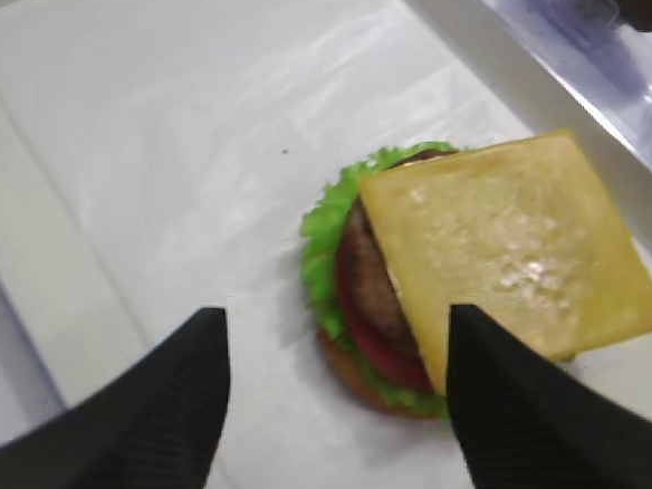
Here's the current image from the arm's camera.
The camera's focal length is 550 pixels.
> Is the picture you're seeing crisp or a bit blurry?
A bit blurry
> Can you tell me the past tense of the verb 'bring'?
Brought
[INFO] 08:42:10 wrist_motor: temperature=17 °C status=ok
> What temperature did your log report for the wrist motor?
The log reported a wrist motor temperature of 17 °C.
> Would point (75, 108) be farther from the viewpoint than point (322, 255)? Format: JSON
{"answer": true}
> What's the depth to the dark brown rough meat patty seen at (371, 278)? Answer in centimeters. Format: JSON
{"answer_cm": 19.3}
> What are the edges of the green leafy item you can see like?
Ruffled and frilly
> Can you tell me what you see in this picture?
Two dark gripper fingers reach in over an open burger stack with lettuce, tomato, a brown patty and a yellow cheese slice on a white surface.
